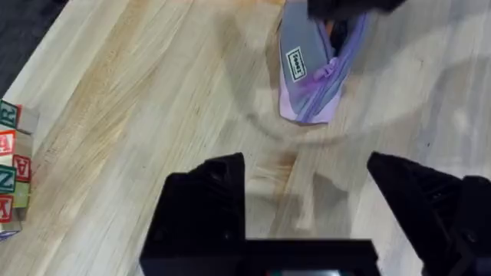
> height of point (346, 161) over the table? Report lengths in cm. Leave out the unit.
0.0
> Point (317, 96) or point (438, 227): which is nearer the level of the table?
point (317, 96)
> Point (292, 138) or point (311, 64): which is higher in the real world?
point (311, 64)
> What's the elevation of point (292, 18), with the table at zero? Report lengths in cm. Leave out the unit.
6.0
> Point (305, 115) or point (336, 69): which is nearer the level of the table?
point (305, 115)
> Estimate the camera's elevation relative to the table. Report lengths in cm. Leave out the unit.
35.6
